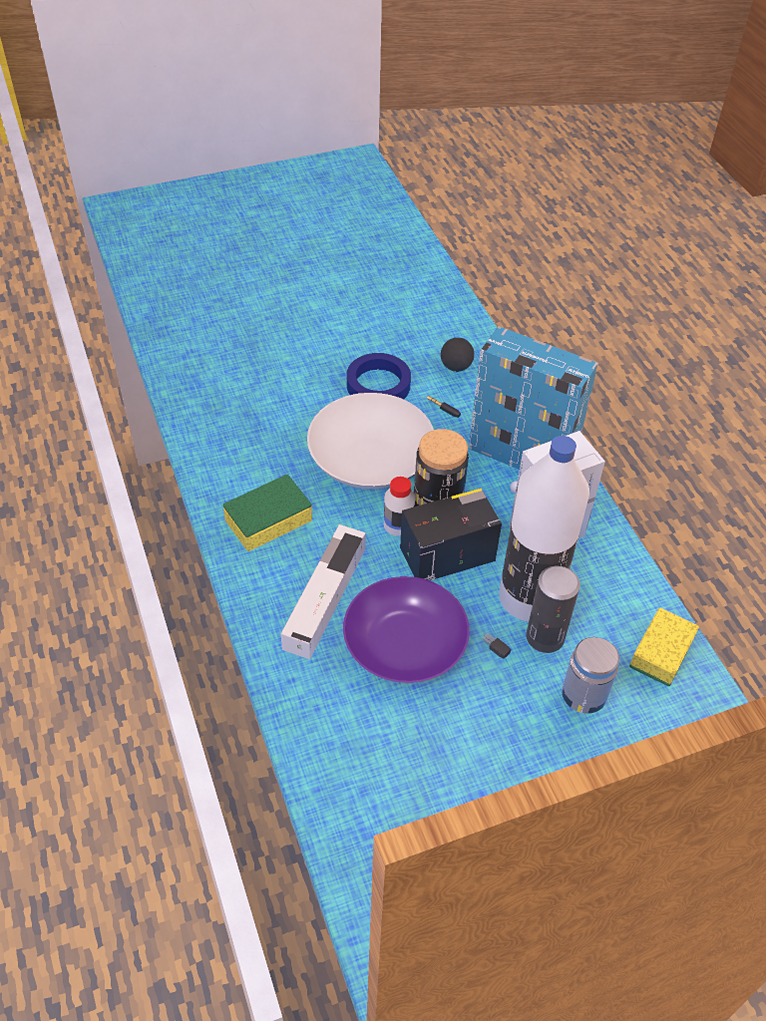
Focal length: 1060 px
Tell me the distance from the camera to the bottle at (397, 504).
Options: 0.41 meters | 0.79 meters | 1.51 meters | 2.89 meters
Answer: 1.51 meters
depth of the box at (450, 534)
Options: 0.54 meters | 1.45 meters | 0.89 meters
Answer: 1.45 meters
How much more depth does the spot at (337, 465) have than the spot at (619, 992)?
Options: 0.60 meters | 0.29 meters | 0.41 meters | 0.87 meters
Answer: 0.41 meters
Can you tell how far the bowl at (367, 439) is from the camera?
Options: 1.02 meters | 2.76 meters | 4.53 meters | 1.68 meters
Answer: 1.68 meters
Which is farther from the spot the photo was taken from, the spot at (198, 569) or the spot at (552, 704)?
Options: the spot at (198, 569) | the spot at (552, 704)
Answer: the spot at (198, 569)
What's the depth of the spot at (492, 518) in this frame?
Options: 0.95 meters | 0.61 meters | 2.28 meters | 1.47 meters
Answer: 1.47 meters
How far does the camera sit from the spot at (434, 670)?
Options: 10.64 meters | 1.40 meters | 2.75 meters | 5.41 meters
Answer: 1.40 meters
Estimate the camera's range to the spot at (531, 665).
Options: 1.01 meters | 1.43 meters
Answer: 1.43 meters
